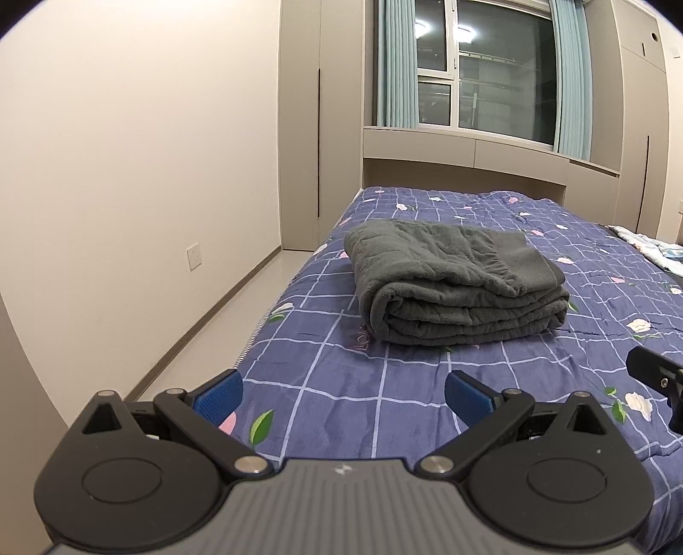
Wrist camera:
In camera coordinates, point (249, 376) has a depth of 0.30 meters.
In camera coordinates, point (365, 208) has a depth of 1.01 meters.
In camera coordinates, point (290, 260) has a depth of 2.05 meters.
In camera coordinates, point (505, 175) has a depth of 1.79 meters.
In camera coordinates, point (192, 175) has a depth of 1.13 meters.
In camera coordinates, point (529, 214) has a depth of 1.05 meters.
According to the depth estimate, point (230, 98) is 1.26 meters from the camera.
